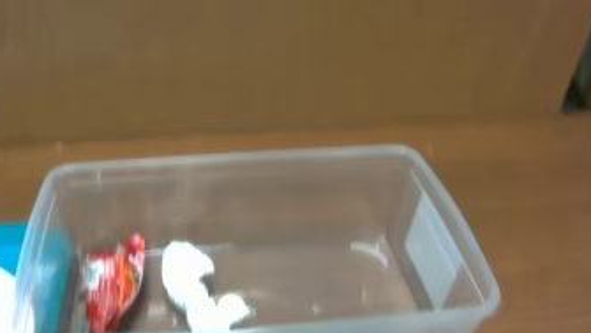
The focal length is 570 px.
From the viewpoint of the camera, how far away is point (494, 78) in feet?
2.388

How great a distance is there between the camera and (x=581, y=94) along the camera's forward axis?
0.780 meters

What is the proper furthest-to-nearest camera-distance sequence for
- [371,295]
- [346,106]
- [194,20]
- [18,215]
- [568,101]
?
1. [568,101]
2. [346,106]
3. [194,20]
4. [18,215]
5. [371,295]

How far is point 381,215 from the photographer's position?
538 mm

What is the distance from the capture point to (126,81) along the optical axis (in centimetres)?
63.3

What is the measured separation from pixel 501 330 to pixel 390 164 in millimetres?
161

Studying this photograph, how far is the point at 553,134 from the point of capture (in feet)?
2.389

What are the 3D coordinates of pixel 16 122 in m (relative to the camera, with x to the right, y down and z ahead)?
(-0.325, -0.052, 0.636)

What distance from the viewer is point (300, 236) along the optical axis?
1.777 feet

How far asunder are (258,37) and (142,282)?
30.0cm

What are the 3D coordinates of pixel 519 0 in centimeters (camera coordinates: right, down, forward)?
(24.2, -18.0, 67.1)

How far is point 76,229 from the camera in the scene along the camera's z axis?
1.572 feet

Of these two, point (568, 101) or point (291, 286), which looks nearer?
point (291, 286)

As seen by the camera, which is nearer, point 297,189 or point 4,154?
point 297,189

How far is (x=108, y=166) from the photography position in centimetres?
46.3

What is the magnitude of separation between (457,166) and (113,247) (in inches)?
15.15

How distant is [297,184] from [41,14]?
0.319 metres

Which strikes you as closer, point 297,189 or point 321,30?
point 297,189

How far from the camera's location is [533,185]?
25.12 inches

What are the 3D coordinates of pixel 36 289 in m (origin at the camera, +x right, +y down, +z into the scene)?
(-0.180, 0.086, 0.375)

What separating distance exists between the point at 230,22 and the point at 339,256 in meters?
0.274

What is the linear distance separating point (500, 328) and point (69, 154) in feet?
1.578

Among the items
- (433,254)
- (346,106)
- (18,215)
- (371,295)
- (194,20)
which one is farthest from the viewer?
(346,106)
